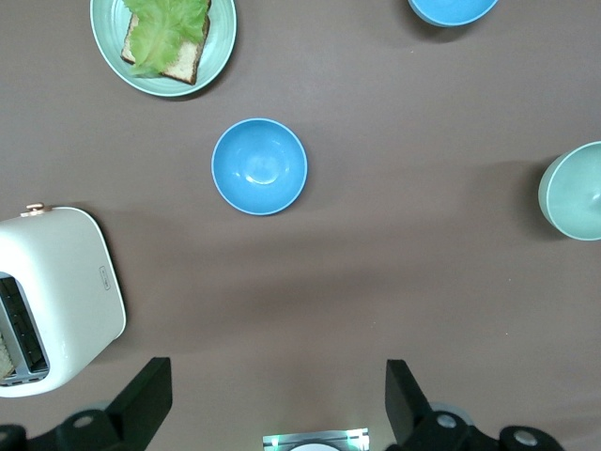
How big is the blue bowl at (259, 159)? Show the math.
Real size ≈ 13.6 cm
Edge pixels: (259, 118), (259, 214)
Apparent size = 214 - 118 = 96 px
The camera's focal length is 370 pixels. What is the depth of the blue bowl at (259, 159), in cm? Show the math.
Distance = focal length × real size / apparent size = 370 × 13.6 / 96 = 52.4 cm
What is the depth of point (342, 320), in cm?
62.0
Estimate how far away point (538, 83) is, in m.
0.539
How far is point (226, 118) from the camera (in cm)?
55.0
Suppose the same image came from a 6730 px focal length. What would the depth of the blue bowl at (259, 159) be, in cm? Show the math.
Distance = focal length × real size / apparent size = 6730 × 13.6 / 96 = 953.4 cm
